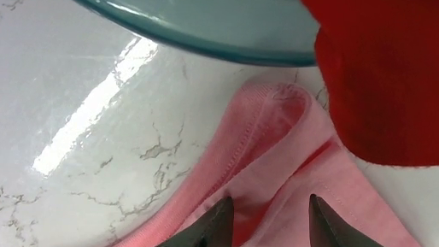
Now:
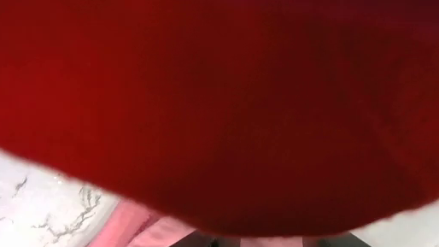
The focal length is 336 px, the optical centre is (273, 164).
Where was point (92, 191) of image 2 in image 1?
[166, 175]
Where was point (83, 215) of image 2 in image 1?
[152, 197]
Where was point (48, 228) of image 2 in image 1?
[118, 206]
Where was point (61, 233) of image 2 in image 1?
[129, 212]
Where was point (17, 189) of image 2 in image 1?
[101, 166]
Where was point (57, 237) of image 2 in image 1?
[125, 215]
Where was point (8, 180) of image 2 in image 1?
[95, 158]
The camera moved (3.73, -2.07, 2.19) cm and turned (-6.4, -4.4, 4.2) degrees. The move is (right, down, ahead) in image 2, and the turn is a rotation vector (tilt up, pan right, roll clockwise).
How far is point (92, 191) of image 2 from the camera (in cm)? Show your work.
In image 1: (166, 175)
Lens distortion: small
Without the rotation = (166, 175) rotated by (6.4, 4.4, -4.2) degrees = (193, 144)
Parallax in x = 193 − 92 = 101 px
Pixels from centre = 193 − 273 = -80 px
Depth = (focal length × move right − pixels from centre × move ahead) ÷ parallax = (336 × 3.73 − (-80) × 2.19) ÷ 101 = (1253.28 − (-175.2)) ÷ 101 = 1428.48 ÷ 101 = 14.1 cm
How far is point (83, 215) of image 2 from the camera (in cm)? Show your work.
In image 1: (152, 197)
Lens distortion: small
Without the rotation = (152, 197) rotated by (6.4, 4.4, -4.2) degrees = (182, 167)
Parallax in x = 182 − 83 = 99 px
Pixels from centre = 182 − 273 = -91 px
Depth = (focal length × move right − pixels from centre × move ahead) ÷ parallax = (336 × 3.73 − (-91) × 2.19) ÷ 99 = (1253.28 − (-199.29)) ÷ 99 = 1452.57 ÷ 99 = 14.7 cm
